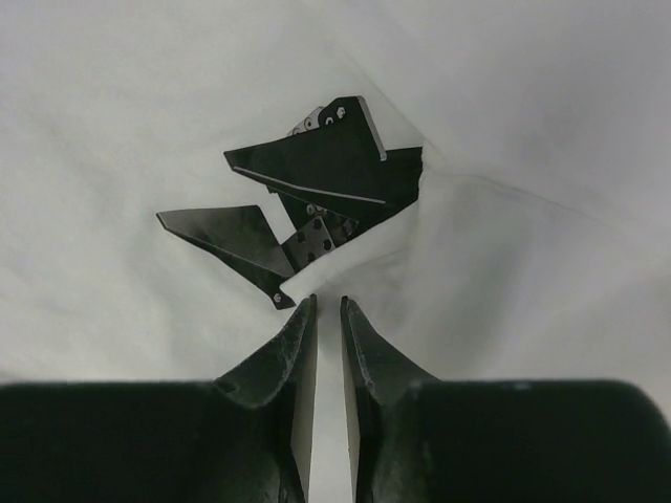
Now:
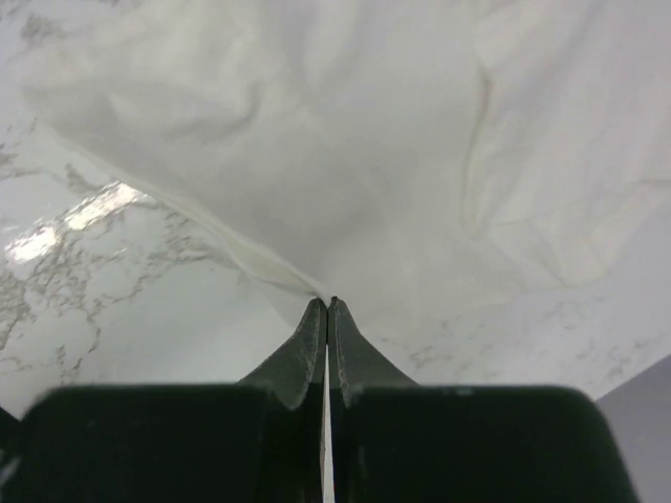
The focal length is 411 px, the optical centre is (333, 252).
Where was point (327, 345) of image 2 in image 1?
on the gripper
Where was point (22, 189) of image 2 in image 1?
out of view
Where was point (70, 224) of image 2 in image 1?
out of view
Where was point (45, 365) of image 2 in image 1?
out of view
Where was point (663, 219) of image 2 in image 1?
out of view
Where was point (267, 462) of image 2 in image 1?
on the gripper
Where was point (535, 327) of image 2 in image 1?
out of view
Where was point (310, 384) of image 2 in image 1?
on the gripper
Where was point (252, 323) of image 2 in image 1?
out of view
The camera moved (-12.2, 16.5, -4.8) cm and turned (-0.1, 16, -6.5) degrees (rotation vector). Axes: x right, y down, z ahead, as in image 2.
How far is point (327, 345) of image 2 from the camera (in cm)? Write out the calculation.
Same point in image 1: it moves with the camera, so can't triangulate
Depth by eye ~ 10.1 cm
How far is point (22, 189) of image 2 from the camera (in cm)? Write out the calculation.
Same point in image 1: out of view, so can't triangulate
Depth by eye ~ 18.6 cm
